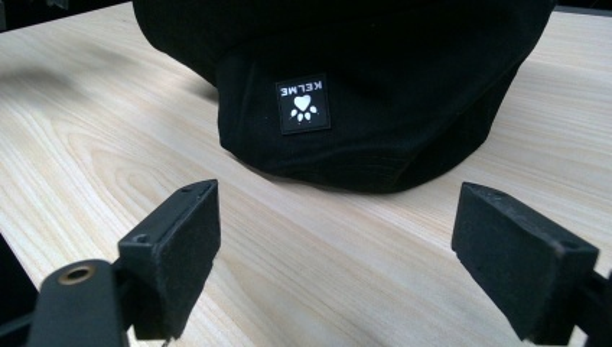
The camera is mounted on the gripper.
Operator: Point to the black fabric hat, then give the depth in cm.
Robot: 404,80, 16.5 cm
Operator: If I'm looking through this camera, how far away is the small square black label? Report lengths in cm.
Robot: 17.9 cm.
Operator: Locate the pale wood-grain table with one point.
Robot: 93,138
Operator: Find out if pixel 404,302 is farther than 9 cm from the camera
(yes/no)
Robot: Yes.
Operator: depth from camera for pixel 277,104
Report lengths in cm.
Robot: 18.6 cm.
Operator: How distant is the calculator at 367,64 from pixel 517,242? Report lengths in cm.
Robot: I don't see any calculator in this image.
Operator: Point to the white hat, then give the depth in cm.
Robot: I can't answer that: there isn't a white hat in the photo.
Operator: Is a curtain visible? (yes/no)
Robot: No.
